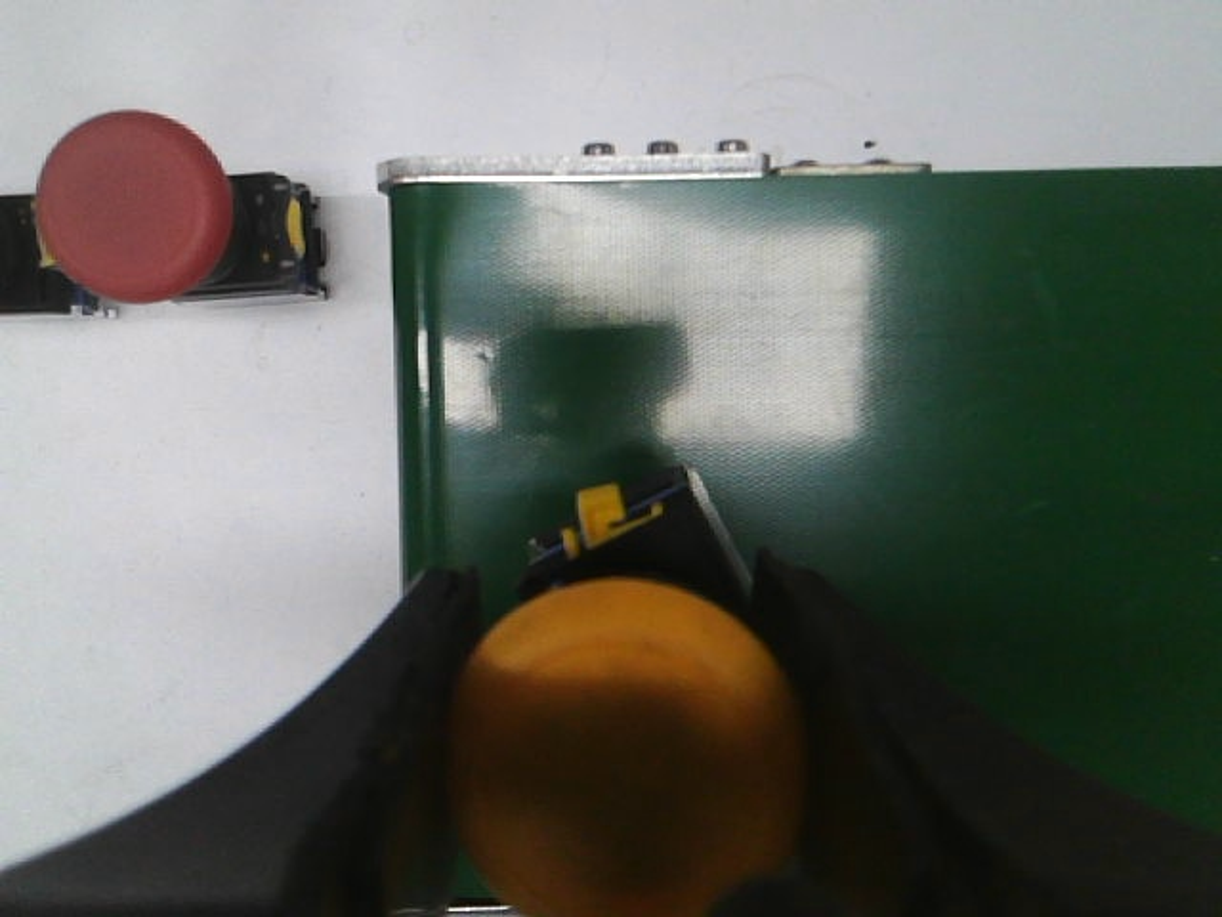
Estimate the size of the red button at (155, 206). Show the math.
True size ≈ 3.8 cm
Edge pixels: (37, 206), (231, 206)
Size in the image = 231 − 37 = 194 px
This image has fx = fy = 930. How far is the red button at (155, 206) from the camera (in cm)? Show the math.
Distance = focal length × true size / size in the image = 930 × 3.8 / 194 = 18.2 cm
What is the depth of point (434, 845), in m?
0.098
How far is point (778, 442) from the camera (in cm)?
19.5
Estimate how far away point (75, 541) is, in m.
0.265
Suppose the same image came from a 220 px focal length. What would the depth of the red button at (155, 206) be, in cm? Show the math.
Distance = focal length × true size / size in the image = 220 × 3.8 / 194 = 4.3 cm
